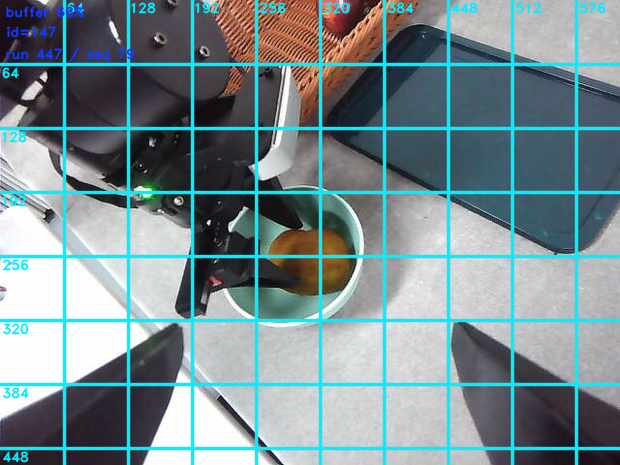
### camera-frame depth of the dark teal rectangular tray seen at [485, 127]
15.7 inches

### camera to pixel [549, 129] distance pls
15.0 inches

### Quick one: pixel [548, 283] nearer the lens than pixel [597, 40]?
Yes

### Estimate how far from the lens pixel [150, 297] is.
16.5 inches

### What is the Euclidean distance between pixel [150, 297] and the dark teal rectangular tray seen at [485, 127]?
13.8 inches

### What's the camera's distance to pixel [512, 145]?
15.1 inches

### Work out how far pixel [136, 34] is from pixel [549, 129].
13.5 inches

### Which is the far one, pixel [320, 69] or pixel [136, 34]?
Pixel [320, 69]

